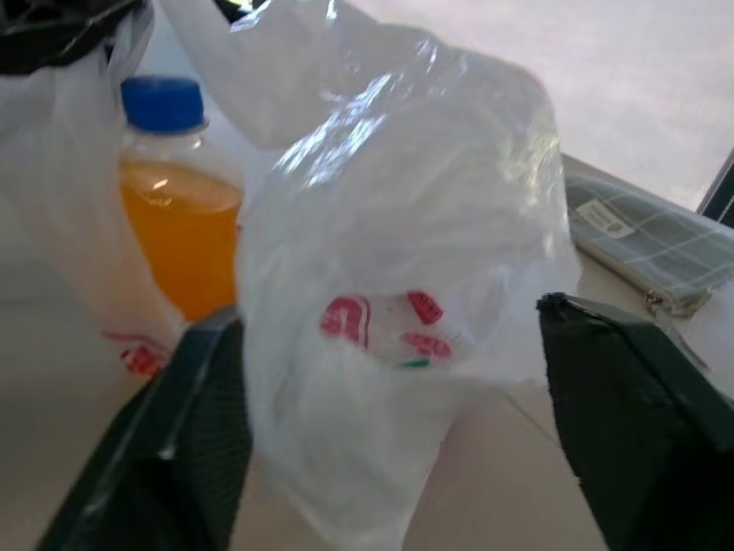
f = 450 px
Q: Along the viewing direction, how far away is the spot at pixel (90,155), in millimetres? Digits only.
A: 149
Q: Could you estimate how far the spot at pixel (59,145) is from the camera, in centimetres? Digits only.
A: 14.5
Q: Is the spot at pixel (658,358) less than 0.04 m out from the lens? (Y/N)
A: N
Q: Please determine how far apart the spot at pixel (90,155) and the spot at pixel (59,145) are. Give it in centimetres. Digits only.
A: 0.9
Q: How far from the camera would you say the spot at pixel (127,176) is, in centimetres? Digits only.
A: 16.0
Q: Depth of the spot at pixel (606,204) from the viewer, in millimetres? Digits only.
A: 414
